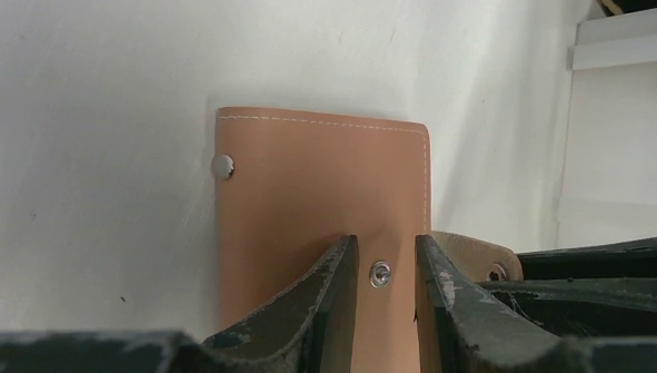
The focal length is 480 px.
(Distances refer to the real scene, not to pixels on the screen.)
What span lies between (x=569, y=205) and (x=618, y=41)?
0.310ft

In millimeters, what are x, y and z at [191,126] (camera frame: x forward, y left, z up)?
(133, 36, 16)

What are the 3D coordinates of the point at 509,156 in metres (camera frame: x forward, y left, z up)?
(0.232, -0.091, 0.015)

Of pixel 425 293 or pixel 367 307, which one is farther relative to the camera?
pixel 367 307

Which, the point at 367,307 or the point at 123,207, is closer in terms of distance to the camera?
the point at 123,207

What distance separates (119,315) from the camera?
125 mm

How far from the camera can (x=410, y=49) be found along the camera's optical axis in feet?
0.604

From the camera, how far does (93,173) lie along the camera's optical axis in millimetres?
120

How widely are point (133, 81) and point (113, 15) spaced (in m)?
0.016

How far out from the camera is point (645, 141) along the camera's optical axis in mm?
232

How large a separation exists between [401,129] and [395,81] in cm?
2.6

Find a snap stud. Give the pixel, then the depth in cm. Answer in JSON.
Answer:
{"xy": [380, 274], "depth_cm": 15.7}

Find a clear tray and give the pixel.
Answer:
[645, 129]

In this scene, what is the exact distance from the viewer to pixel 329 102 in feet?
0.527

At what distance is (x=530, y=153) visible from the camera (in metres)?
0.244

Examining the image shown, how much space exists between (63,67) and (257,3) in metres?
0.054

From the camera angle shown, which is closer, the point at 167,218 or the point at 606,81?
the point at 167,218

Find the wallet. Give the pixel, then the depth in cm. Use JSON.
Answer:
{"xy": [322, 185], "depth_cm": 14.2}

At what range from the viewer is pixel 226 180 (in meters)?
0.132

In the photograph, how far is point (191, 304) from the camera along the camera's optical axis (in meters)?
0.136
